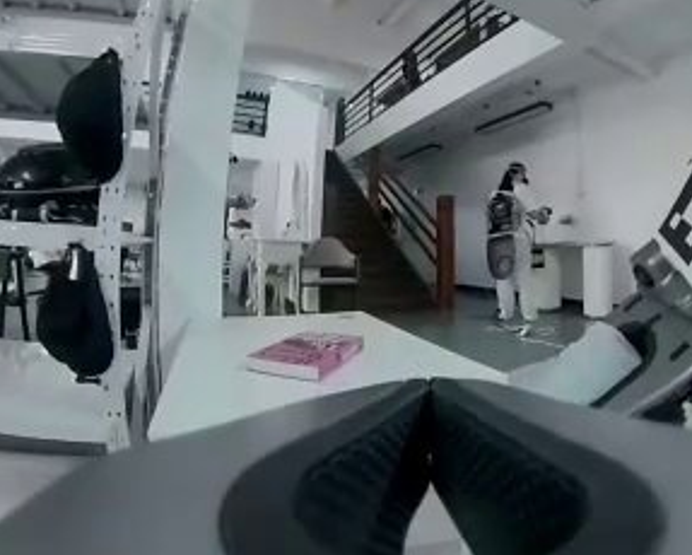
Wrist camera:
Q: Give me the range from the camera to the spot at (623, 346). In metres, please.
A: 0.193 metres
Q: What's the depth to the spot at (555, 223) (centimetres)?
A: 380.0 centimetres
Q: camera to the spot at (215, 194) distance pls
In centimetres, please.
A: 125.0 centimetres
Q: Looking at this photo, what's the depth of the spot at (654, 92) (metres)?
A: 2.457 metres
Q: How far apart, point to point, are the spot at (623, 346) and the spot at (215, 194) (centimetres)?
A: 127.4 centimetres
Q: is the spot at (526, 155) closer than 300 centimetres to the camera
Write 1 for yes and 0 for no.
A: 0
